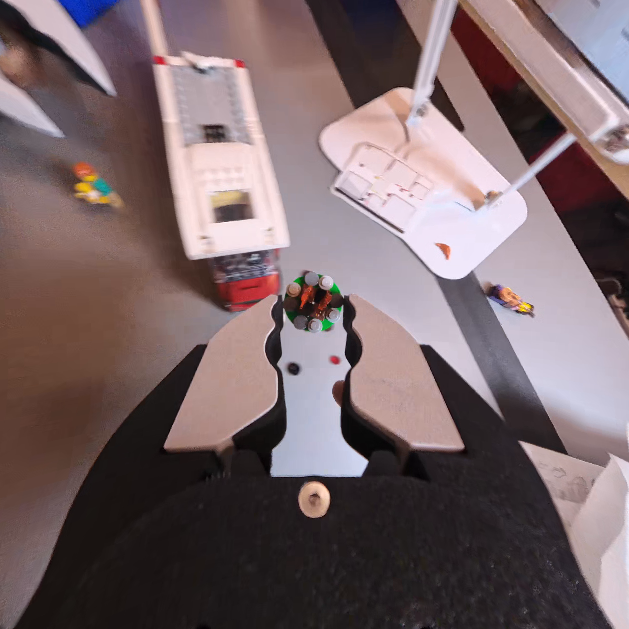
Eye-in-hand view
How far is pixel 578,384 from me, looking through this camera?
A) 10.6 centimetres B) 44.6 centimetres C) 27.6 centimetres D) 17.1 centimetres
C
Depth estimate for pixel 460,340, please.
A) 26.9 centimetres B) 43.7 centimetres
A
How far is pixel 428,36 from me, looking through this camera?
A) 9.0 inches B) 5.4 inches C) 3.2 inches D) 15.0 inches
A
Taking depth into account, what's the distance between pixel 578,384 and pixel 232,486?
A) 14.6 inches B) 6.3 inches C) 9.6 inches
A
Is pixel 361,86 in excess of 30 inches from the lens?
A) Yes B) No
B
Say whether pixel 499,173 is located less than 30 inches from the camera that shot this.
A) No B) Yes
B
